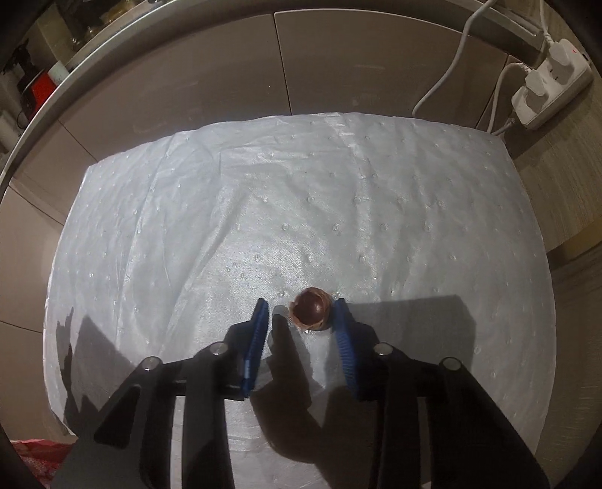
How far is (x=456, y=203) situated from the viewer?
0.500 ft

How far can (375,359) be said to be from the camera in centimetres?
7.4

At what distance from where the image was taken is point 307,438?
10.6 centimetres

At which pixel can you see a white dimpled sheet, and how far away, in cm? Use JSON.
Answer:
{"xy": [263, 188], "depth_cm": 17.2}

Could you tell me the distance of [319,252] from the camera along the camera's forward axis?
14.9 cm

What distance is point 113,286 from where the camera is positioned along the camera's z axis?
0.515 ft

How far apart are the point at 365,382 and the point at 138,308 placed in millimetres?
170

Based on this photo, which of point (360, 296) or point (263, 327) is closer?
point (263, 327)

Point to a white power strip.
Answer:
[549,83]

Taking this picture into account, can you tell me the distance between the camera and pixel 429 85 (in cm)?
21.2

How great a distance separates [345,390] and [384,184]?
145 mm

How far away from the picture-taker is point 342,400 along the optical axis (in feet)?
0.38

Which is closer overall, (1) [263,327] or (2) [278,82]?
(1) [263,327]

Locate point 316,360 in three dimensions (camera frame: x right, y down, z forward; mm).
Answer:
(9, 67, 125)

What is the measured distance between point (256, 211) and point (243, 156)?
6.0 cm

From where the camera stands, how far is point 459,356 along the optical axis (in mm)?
114

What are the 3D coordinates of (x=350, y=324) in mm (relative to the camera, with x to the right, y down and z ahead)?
(22, 34, 97)

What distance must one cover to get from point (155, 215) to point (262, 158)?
109 millimetres

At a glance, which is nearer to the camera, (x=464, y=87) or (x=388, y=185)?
(x=388, y=185)
